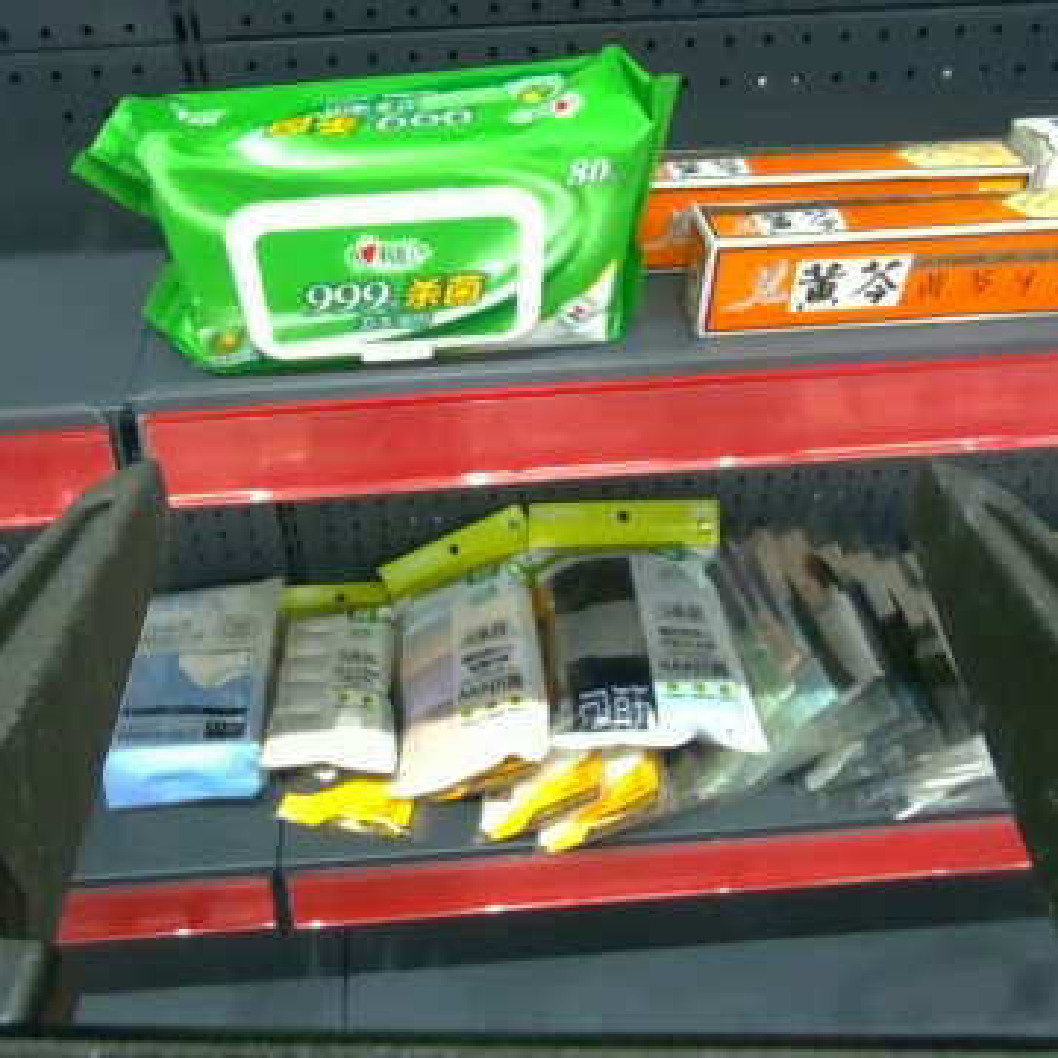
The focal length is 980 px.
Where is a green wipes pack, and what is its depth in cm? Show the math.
Location: (392, 210)
Edges: (164, 240), (647, 190)
Span in the image = √((647 - 164)² + (240 - 190)²) = 486 px
Physical span ≈ 17.5 cm
Depth = focal length × physical span / span in the image = 980 × 17.5 / 486 = 35.3 cm
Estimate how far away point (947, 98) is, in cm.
61.2
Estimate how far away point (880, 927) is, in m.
1.027
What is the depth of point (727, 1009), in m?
0.974
